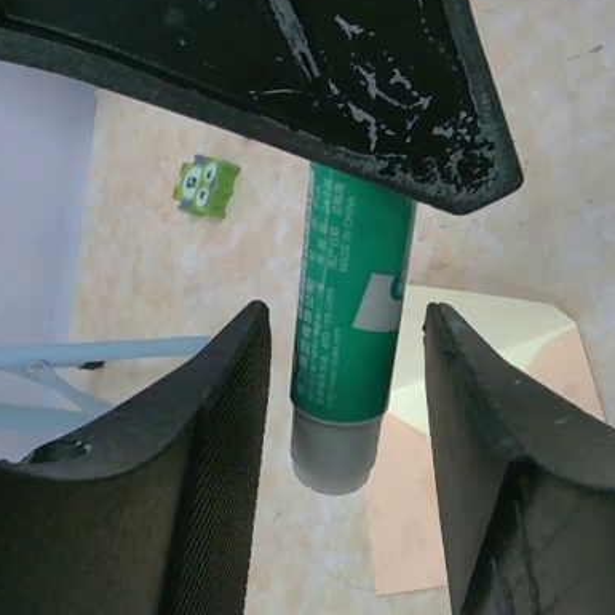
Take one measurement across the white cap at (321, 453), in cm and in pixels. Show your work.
Actual size ≈ 1.6 cm
Edge pixels: (292, 451), (375, 457)
Size in the image = sqrt((375 - 292)^2 + (457 - 451)^2) = 83 px
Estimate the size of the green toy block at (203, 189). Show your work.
Actual size ≈ 5.3 cm
Edge pixels: (195, 214), (214, 158)
Size in the image = sqrt((214 - 195)^2 + (214 - 158)^2) = 59 px
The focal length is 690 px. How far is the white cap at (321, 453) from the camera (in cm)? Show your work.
Distance from the camera = focal length * actual size / size in the image = 690 * 1.6 / 83 = 13.3 cm
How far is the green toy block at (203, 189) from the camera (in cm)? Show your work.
Distance from the camera = focal length * actual size / size in the image = 690 * 5.3 / 59 = 62.0 cm
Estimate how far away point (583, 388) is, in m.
0.349
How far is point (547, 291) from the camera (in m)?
0.381
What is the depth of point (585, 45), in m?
0.408
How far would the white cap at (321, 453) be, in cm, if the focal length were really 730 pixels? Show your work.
Distance from the camera = focal length * actual size / size in the image = 730 * 1.6 / 83 = 14.1 cm
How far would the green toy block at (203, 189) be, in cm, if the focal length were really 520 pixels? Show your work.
Distance from the camera = focal length * actual size / size in the image = 520 * 5.3 / 59 = 46.7 cm
